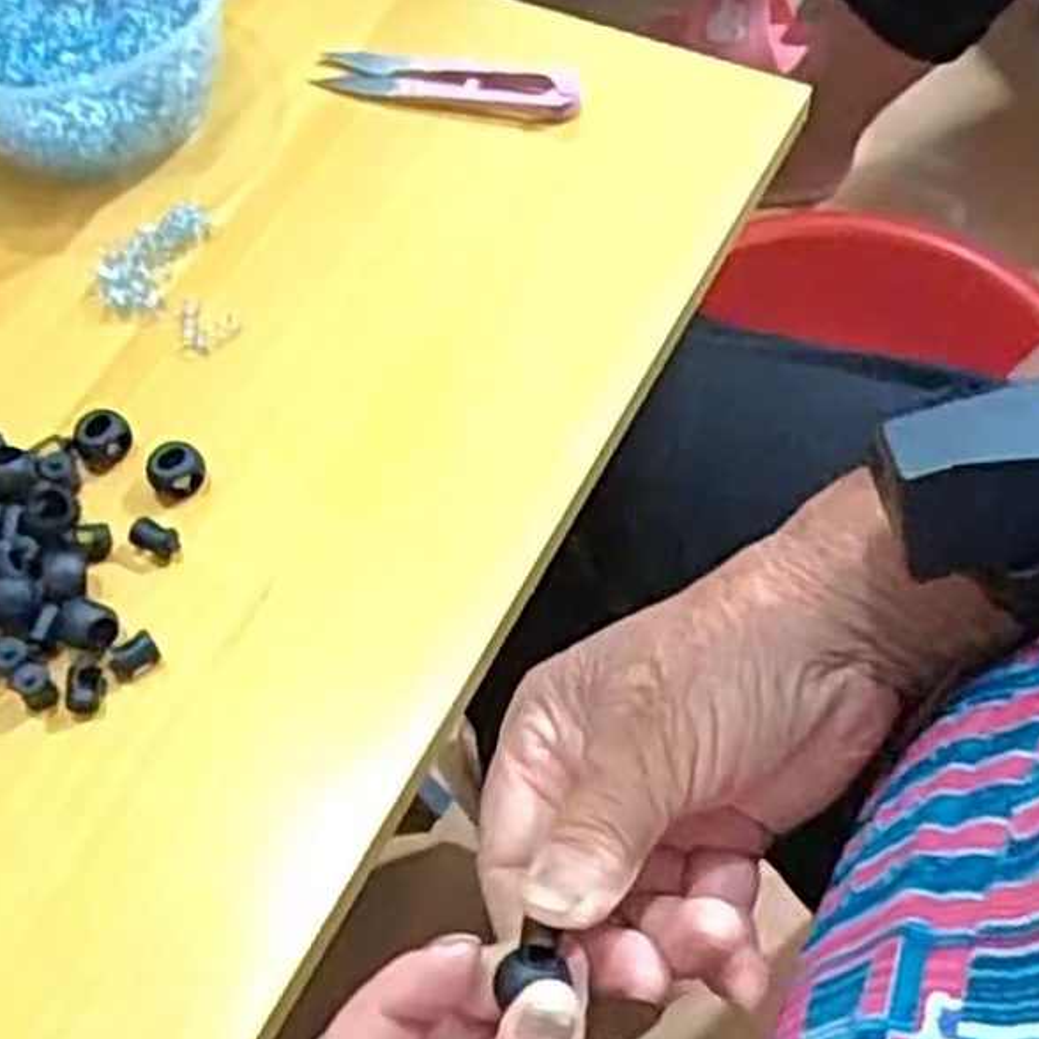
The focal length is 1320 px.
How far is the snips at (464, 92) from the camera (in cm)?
49.3
